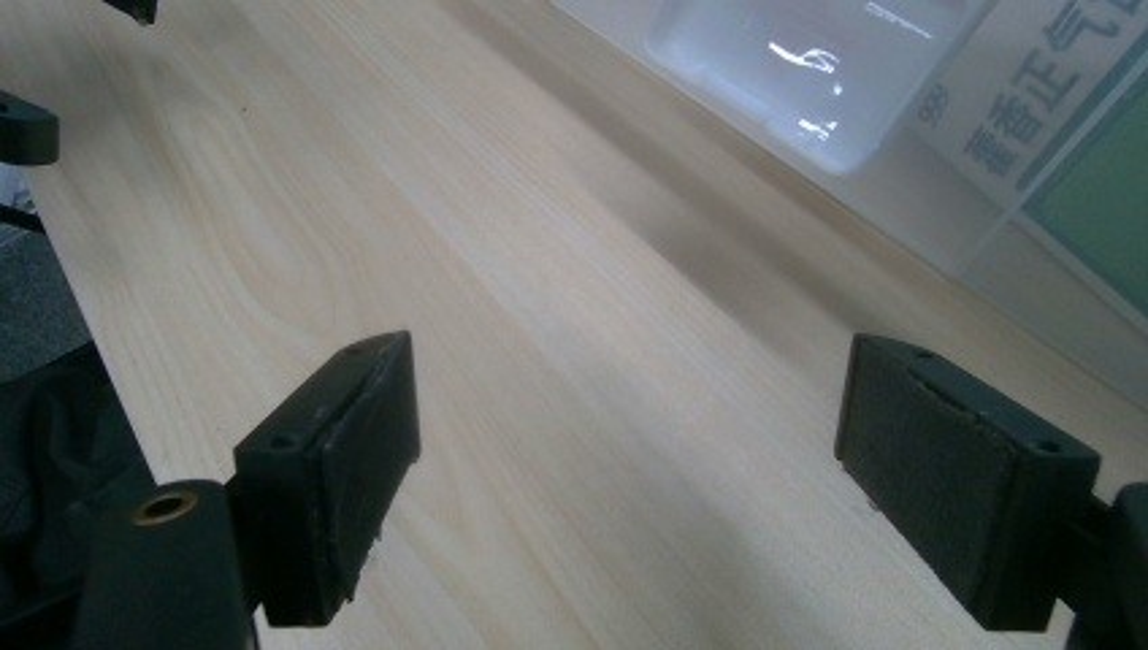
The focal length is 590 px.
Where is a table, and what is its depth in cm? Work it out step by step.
Position in the image: (448, 337)
Edges: (93, 325), (1013, 325)
Size in pixels = 1013 - 93 = 920 px
True size ~ 28.8 cm
Depth = focal length * true size / size in pixels = 590 * 28.8 / 920 = 18.5 cm
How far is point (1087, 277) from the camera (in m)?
0.169
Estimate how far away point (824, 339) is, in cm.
17.0
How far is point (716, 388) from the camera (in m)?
0.166
